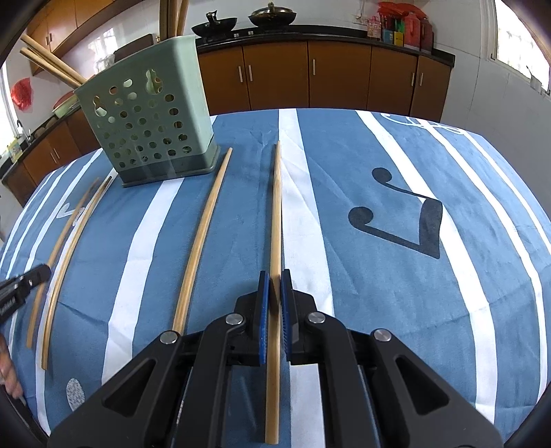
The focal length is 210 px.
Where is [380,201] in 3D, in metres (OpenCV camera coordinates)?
(0.093, -0.020, 0.173)

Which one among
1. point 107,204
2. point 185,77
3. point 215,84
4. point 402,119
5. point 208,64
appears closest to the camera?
point 185,77

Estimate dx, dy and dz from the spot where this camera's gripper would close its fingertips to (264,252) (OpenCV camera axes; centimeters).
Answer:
(-0.9, -1.7, 1.9)

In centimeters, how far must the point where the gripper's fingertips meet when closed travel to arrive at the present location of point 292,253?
2.6

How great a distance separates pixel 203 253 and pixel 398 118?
38.2 cm

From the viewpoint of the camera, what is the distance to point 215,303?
0.125 metres

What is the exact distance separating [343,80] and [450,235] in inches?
53.54

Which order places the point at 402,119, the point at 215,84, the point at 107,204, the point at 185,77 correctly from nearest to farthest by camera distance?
the point at 185,77, the point at 107,204, the point at 402,119, the point at 215,84

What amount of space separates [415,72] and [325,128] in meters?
1.491

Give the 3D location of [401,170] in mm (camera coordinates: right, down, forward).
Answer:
(141, -60, 203)

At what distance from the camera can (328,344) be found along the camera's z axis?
64 millimetres

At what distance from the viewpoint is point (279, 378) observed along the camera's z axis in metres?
0.093

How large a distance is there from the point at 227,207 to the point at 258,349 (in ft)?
0.432

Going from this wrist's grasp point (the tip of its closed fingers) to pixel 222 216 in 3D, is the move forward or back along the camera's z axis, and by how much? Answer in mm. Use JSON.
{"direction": "forward", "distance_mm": 44}

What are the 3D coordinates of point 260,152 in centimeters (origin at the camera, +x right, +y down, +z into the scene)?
(-1.7, -8.2, 23.3)

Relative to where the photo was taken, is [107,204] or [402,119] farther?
[402,119]

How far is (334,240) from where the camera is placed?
0.492 ft

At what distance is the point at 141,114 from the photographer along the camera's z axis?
153 millimetres

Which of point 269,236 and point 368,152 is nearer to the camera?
point 269,236

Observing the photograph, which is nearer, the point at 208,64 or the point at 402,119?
the point at 402,119

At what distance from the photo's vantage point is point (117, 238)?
166 millimetres

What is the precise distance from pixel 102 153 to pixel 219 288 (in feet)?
1.342

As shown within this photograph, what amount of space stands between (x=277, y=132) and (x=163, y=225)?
7.30 inches

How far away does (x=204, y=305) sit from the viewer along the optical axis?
0.409 feet

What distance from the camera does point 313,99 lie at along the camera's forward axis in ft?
3.947

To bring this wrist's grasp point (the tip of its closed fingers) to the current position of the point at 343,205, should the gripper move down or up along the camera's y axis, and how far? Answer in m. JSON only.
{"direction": "up", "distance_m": 0.052}

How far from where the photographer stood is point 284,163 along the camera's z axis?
21.5cm
